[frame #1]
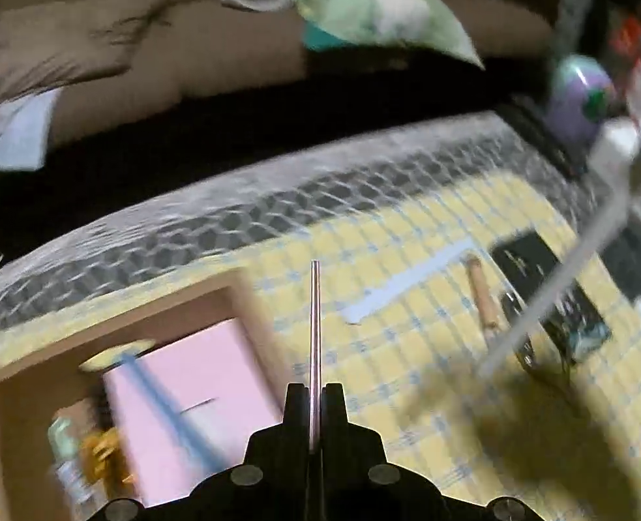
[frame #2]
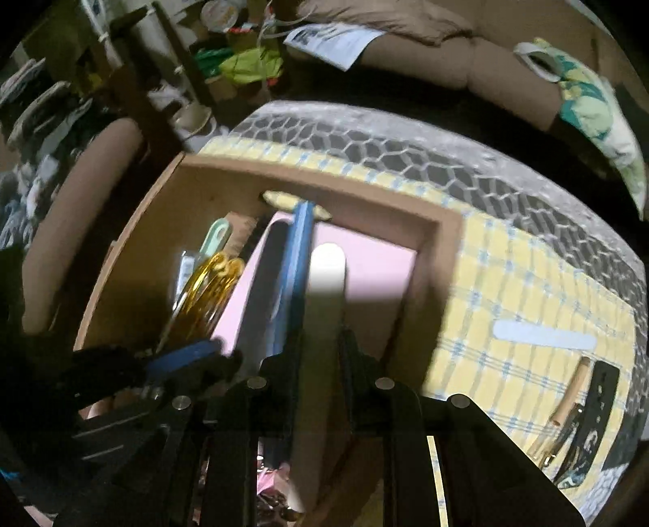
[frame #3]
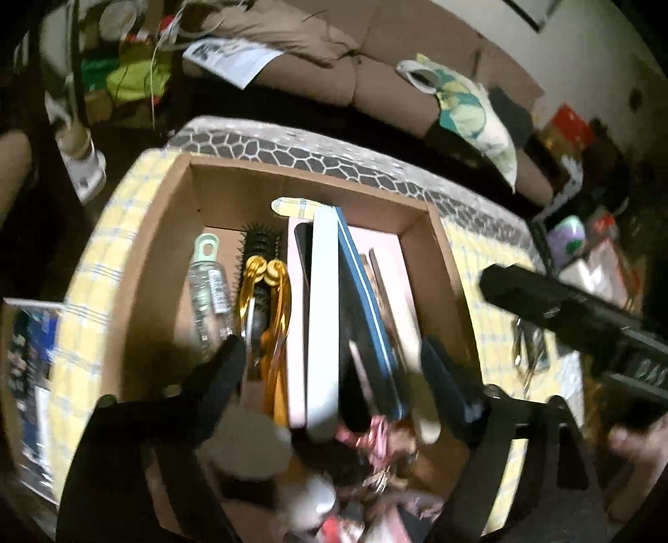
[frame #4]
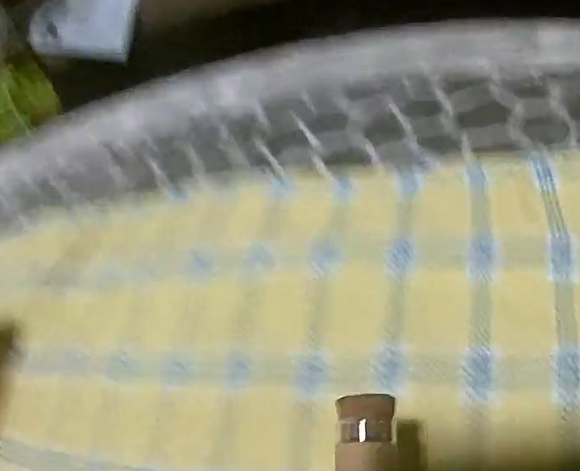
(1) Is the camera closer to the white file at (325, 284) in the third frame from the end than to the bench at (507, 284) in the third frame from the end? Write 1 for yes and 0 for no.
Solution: 1
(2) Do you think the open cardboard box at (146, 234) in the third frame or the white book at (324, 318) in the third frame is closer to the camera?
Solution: the open cardboard box
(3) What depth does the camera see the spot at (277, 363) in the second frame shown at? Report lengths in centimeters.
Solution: 9.3 centimeters
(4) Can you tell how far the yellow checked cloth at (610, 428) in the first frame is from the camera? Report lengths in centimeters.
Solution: 29.0 centimeters
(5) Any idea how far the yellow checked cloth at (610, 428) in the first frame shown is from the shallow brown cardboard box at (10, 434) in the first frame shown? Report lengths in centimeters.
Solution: 52.4 centimeters
